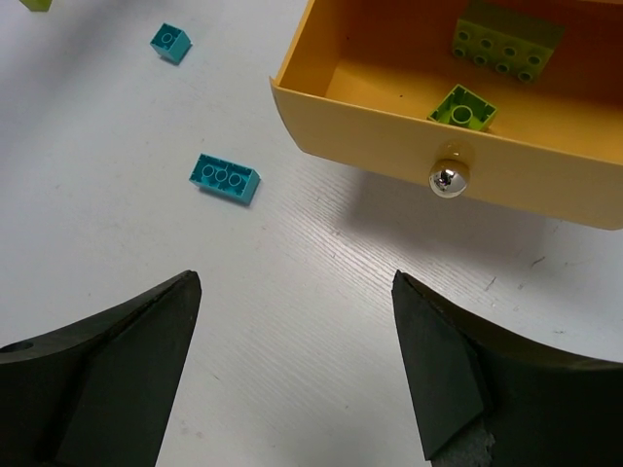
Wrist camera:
Determine where the round knob lies with respect to the gripper's fingertips, reporting x, y, z in cm with camera axes x forward, y right, z down. Answer: (6.6, 8.4, -5.0)
